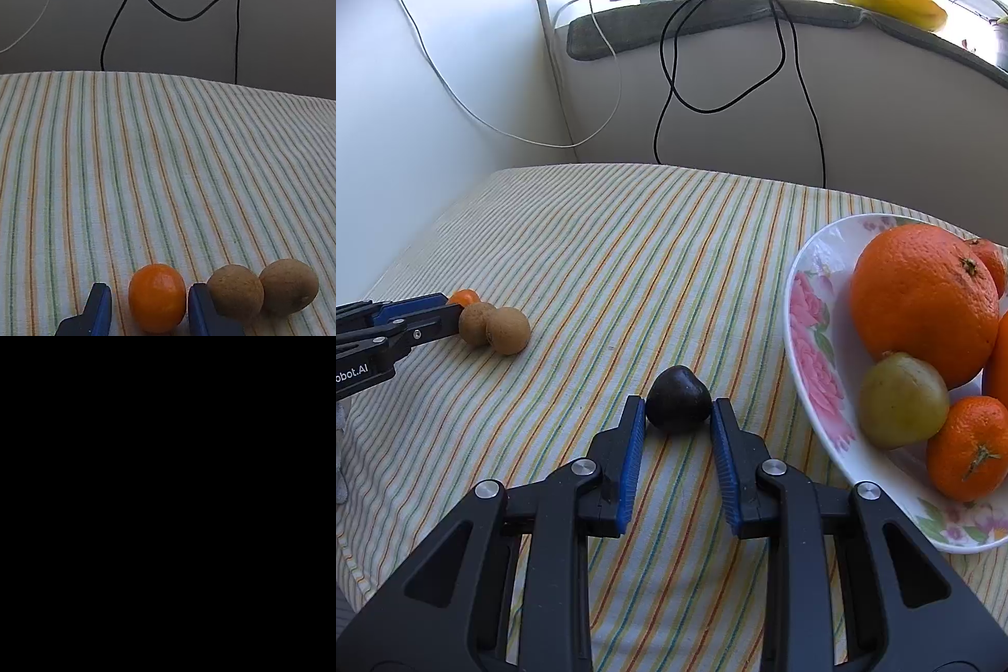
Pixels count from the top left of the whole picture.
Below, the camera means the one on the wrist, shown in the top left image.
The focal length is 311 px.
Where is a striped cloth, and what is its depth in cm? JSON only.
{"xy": [36, 179], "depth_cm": 16.0}
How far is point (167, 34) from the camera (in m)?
0.391
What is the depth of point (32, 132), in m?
0.184
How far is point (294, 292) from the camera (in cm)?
11.6
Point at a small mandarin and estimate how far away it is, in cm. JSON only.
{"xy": [157, 304], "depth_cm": 10.5}
